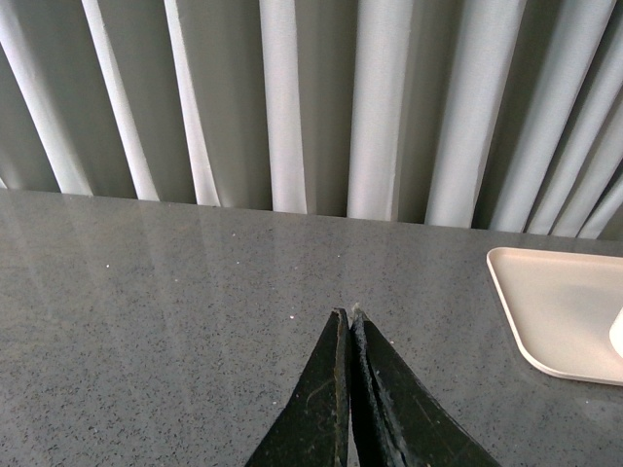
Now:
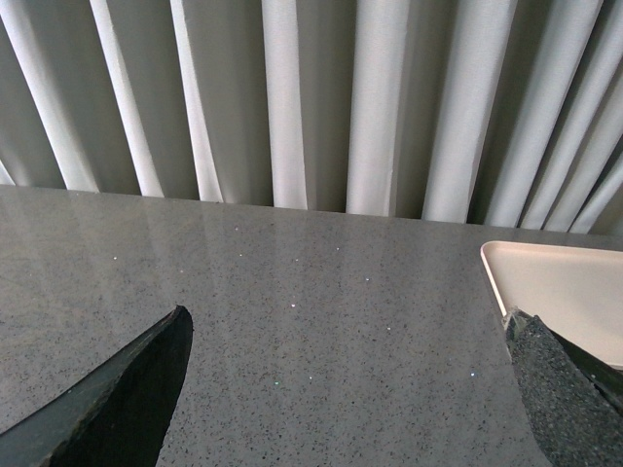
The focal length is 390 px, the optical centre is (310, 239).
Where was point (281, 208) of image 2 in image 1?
[280, 212]
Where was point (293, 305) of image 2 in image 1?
[292, 316]
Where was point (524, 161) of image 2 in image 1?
[531, 164]
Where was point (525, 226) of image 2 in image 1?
[532, 231]
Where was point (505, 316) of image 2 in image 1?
[514, 329]
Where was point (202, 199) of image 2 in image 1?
[199, 203]
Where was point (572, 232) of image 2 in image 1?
[581, 237]
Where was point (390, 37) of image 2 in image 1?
[393, 36]
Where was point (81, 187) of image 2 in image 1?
[74, 190]
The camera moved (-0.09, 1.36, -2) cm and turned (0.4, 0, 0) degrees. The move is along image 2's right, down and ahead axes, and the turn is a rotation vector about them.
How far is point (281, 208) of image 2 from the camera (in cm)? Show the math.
In image 1: (280, 212)
Lens distortion: small
Without the rotation = (280, 212) rotated by (-0.4, 0, 0) degrees = (280, 215)
Disparity in y = 215 - 208 = 7 px, too small to triangulate
Estimated depth ≈ 69.2 cm
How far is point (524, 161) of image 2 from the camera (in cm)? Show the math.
In image 1: (531, 164)
Lens distortion: small
Without the rotation = (531, 164) rotated by (-0.4, 0, 0) degrees = (531, 167)
Disparity in x = 531 - 524 = 7 px, too small to triangulate
Estimated depth ≈ 57.2 cm
